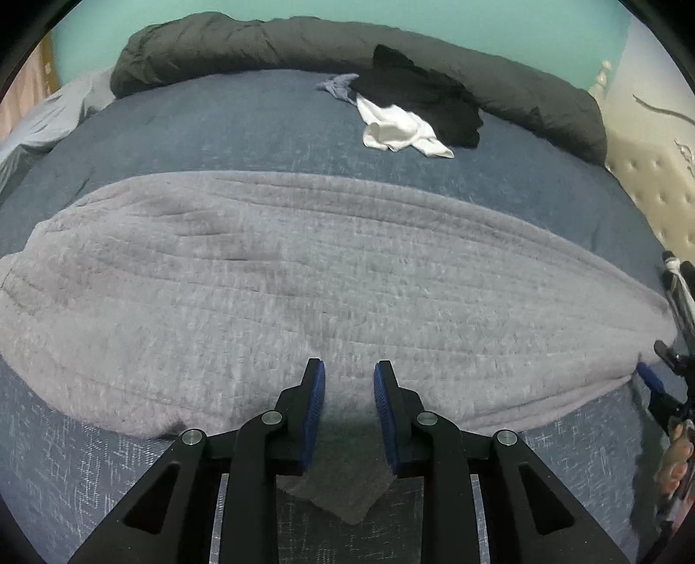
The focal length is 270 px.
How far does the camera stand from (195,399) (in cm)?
10.6

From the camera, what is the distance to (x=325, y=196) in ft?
0.64

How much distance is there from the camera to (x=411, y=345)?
14.7cm

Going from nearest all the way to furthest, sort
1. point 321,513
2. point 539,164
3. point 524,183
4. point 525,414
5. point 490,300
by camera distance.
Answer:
1. point 321,513
2. point 525,414
3. point 490,300
4. point 524,183
5. point 539,164

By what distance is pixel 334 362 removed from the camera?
0.13 metres

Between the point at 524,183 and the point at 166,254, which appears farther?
the point at 524,183

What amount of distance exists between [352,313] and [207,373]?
85 millimetres

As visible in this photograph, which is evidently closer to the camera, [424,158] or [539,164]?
[424,158]

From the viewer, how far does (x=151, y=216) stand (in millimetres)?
155

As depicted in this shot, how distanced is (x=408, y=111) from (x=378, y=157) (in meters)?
0.18

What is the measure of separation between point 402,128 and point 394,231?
0.22m

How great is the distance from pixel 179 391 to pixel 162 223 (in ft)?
0.40

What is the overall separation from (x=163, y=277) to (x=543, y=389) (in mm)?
263

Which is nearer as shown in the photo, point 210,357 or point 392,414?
point 392,414

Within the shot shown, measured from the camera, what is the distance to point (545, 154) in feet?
1.72

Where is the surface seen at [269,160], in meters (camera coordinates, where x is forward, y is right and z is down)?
(0.260, -0.088, -0.150)

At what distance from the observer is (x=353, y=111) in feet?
1.25

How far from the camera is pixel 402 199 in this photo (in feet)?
0.67

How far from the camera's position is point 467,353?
0.15m

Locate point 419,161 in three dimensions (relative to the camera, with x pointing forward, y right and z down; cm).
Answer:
(31.0, 9.2, -17.6)

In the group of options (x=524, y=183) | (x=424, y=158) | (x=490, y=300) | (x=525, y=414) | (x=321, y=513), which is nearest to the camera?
(x=321, y=513)

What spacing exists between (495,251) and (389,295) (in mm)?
122

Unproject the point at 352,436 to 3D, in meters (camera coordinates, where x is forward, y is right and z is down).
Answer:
(0.120, 0.002, 0.069)
